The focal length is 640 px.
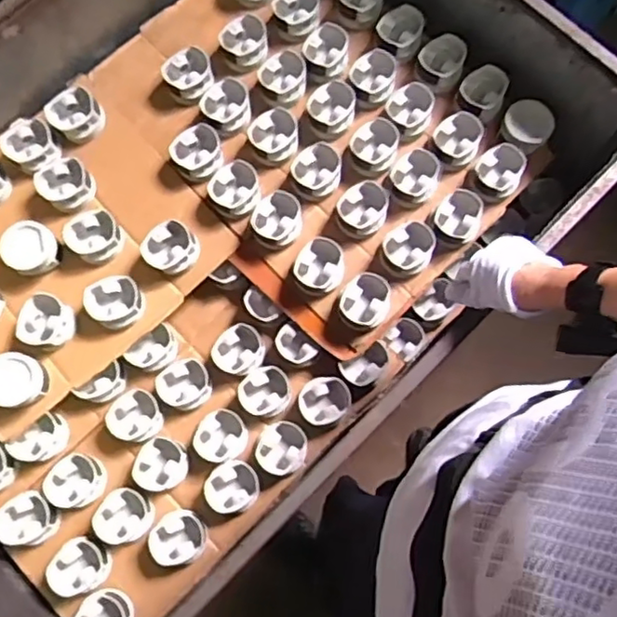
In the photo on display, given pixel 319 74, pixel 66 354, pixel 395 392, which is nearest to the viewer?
pixel 395 392

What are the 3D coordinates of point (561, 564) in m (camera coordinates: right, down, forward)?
(0.108, 0.109, 0.272)

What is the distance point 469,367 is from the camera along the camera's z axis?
137.7cm

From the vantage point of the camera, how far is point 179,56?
3.305ft

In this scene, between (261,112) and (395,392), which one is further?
(261,112)

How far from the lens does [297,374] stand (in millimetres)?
969

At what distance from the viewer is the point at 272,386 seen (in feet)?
3.13

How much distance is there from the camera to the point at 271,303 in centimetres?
98.2

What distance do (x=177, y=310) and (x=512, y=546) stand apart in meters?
0.77

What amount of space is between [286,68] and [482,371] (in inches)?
29.42

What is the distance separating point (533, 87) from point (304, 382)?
0.58 meters

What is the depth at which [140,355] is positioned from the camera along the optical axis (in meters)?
0.98

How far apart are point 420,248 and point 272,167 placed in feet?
0.86

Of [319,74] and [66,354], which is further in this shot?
[319,74]

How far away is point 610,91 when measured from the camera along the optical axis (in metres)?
0.89

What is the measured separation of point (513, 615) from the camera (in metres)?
0.28

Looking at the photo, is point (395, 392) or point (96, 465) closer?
point (395, 392)

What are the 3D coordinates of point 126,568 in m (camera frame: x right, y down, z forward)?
(-0.261, 0.372, 0.915)

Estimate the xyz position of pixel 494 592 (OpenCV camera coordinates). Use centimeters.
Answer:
(8.7, 13.3, 29.8)

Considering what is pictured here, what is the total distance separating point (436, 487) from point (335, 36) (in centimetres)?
78.2

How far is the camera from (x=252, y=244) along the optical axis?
0.98 meters

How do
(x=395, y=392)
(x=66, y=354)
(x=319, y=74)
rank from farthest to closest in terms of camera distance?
(x=319, y=74) > (x=66, y=354) > (x=395, y=392)

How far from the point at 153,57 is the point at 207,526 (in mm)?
754
